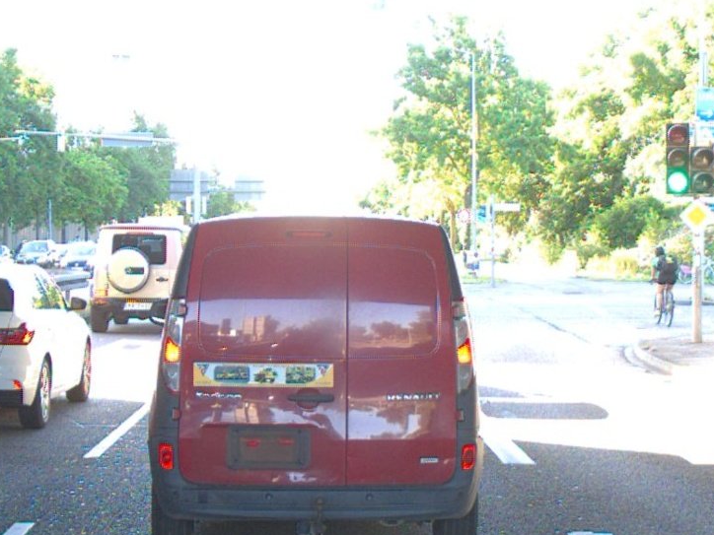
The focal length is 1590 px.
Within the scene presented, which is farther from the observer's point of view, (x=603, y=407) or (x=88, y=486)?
(x=603, y=407)

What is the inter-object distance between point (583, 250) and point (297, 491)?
70005 mm

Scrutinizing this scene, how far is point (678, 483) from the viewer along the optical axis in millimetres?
11243

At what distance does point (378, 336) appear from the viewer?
7.84 meters

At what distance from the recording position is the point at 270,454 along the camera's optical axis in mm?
7792

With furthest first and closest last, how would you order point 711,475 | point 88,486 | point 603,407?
1. point 603,407
2. point 711,475
3. point 88,486

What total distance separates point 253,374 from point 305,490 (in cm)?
59

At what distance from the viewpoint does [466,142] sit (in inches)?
2965

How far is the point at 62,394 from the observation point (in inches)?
597

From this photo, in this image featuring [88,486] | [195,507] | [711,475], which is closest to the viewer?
[195,507]

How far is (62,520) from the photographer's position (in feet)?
30.8

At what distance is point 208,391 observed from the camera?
7.83 metres

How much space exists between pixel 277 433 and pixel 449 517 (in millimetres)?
940

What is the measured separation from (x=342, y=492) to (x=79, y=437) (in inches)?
243

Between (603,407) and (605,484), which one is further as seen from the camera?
(603,407)

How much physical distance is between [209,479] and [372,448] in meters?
0.81

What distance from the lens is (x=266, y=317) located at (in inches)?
308

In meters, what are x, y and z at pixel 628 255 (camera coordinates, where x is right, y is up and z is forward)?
(12.30, 0.49, 72.14)

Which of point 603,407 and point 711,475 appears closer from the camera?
point 711,475

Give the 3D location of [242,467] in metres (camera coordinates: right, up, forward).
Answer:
(-0.56, -0.94, 7.81)

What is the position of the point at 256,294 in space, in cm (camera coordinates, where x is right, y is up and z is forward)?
(-49, -13, 782)

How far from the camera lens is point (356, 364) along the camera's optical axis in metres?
7.84

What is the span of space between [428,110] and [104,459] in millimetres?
62081
